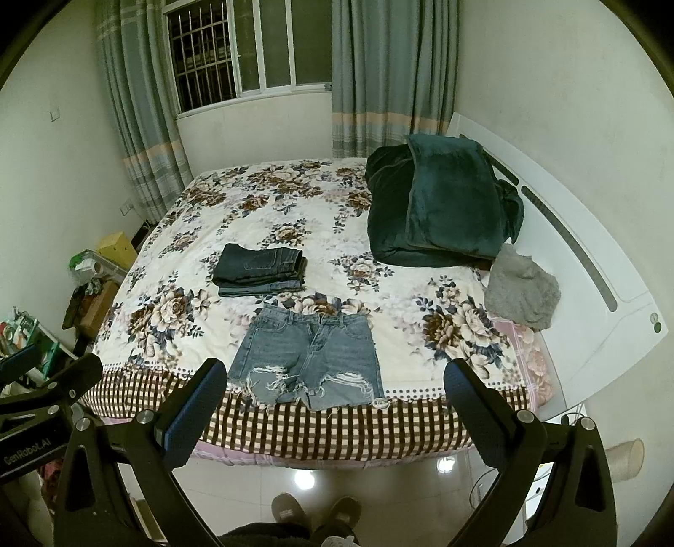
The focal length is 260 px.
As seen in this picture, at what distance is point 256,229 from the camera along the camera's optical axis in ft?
4.073

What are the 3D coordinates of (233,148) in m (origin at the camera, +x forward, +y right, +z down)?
(1.824, -0.857, -1.139)

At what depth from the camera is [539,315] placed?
31.72 inches

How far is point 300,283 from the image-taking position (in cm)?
98.4

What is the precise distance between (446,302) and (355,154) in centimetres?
145.1

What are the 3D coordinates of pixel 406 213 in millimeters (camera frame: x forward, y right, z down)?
(1004, 283, -292)

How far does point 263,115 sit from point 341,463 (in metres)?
2.174

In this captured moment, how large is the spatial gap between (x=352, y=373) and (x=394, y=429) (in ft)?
0.715

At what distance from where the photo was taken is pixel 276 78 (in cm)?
154.3

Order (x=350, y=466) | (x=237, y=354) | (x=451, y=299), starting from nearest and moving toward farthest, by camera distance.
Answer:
1. (x=350, y=466)
2. (x=237, y=354)
3. (x=451, y=299)

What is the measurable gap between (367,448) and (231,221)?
4.049 ft

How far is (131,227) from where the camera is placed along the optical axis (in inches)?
75.83

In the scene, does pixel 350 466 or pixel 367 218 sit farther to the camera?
pixel 367 218

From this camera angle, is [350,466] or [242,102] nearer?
[350,466]

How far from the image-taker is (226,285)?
94.7 cm

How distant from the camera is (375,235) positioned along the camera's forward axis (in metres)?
1.077

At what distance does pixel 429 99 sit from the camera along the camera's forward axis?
149.4 centimetres
